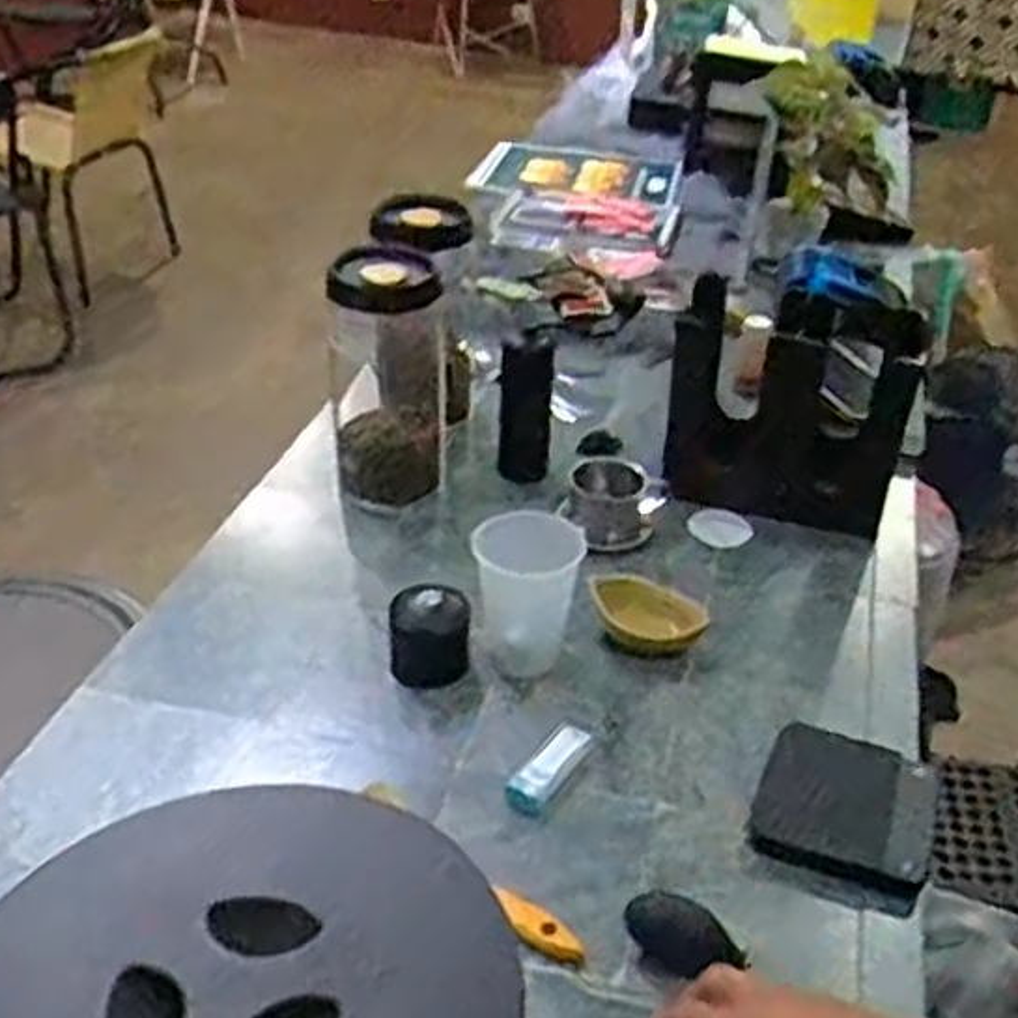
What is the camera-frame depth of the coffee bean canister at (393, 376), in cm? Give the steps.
Opposite edges: (381, 244), (394, 511)
Physical size across the view ≈ 24.9 cm
Apparent size = √((394 - 381)² + (511 - 244)²) = 267 px
Focal length ≈ 1210 px
Distance = focal length · physical size / apparent size = 1210 · 24.9 / 267 = 112.8 cm
